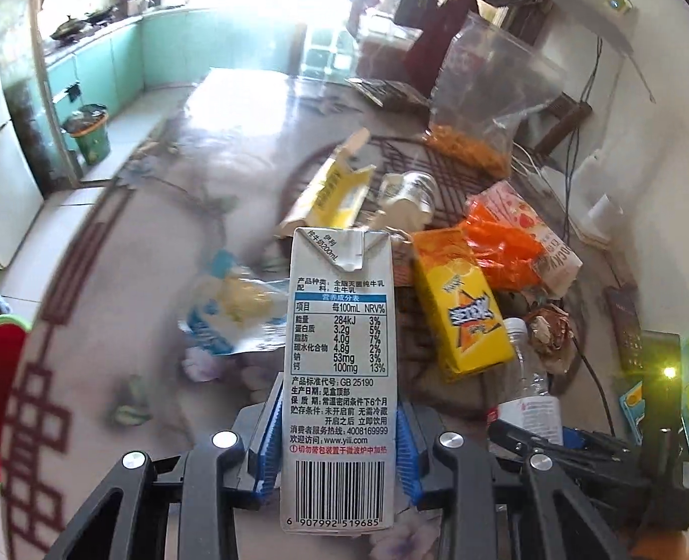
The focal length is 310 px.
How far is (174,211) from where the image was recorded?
28.3 centimetres

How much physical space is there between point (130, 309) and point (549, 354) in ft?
1.266

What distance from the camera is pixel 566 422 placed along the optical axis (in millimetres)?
243

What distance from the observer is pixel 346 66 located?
95.5cm

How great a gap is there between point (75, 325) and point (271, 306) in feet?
0.608

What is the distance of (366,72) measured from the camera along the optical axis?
943mm

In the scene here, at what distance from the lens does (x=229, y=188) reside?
316 millimetres

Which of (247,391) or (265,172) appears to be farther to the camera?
(265,172)

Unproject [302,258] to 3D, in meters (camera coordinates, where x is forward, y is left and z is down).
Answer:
(0.120, 0.016, -0.008)

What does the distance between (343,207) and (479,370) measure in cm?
18.8

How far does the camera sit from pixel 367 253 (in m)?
0.122

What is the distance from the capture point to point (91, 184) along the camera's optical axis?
1.230 meters

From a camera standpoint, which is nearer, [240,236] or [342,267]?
[342,267]

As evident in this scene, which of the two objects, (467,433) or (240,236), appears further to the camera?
(240,236)

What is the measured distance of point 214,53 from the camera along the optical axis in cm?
183.3

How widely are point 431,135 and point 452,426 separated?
17.07 inches

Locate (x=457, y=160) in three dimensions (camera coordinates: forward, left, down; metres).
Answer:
(0.465, -0.188, -0.203)
